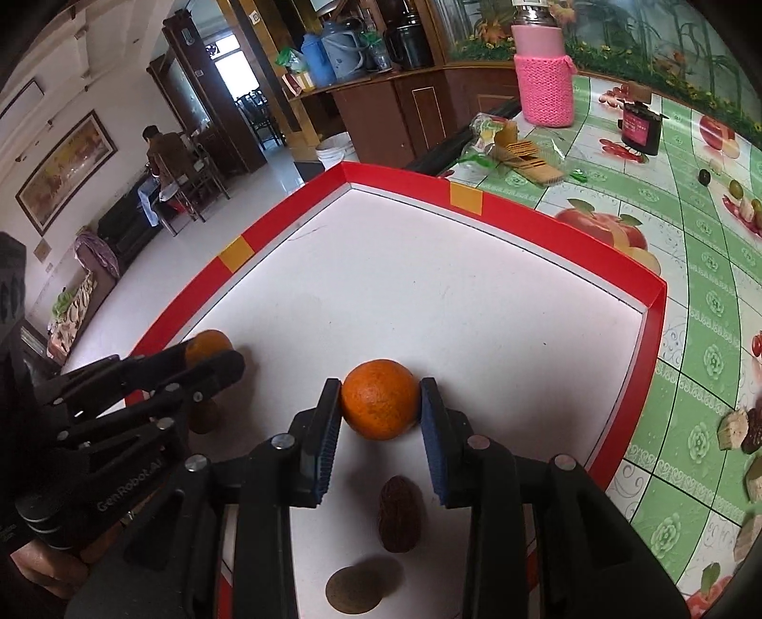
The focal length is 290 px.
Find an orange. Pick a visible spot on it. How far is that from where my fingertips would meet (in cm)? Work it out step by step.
Where the fingertips would meet: pixel (380, 394), depth ~ 12.9 cm
Orange: pixel (379, 392), depth ~ 10.3 cm
Ahead = object depth - fingertip depth = 10.3 - 12.9 = -2.6 cm
Right of the fingertips ~ 0.0 cm
Down from the fingertips ~ -0.8 cm
Total distance = sqrt(ahead**2 + right**2 + down**2) = sqrt((-2.6)**2 + 0.0**2 + (-0.8)**2) = 2.7 cm
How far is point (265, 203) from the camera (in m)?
2.170
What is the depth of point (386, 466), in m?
0.113
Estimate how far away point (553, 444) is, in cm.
9.8
